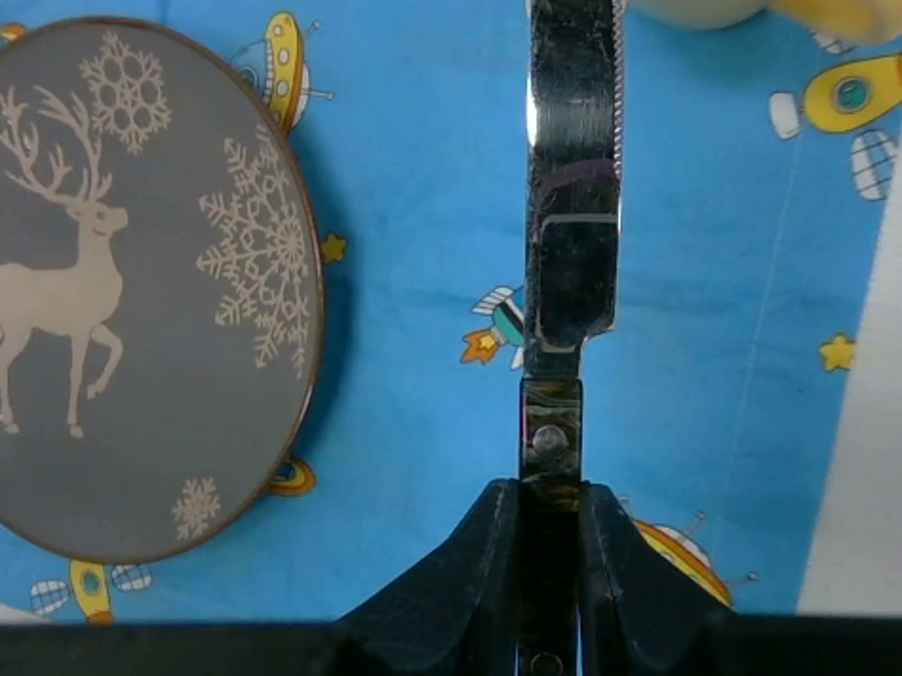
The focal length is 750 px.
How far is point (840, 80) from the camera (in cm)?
23.1
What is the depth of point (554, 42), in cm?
11.4
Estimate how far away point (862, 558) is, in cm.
23.9
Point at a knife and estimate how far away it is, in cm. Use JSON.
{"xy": [575, 84], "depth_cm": 11.4}
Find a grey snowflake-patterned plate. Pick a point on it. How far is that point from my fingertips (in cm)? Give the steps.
Where the fingertips would meet: at (549, 500), depth ≈ 14.9 cm
Grey snowflake-patterned plate: at (134, 284), depth ≈ 30.2 cm
Ahead = object depth - fingertip depth = 30.2 - 14.9 = 15.3 cm
Right of the fingertips ≈ -16.9 cm
Down from the fingertips ≈ -6.6 cm
Straight-line distance = sqrt(ahead^2 + right^2 + down^2) = sqrt(15.3^2 + (-16.9)^2 + (-6.6)^2) = 23.7 cm
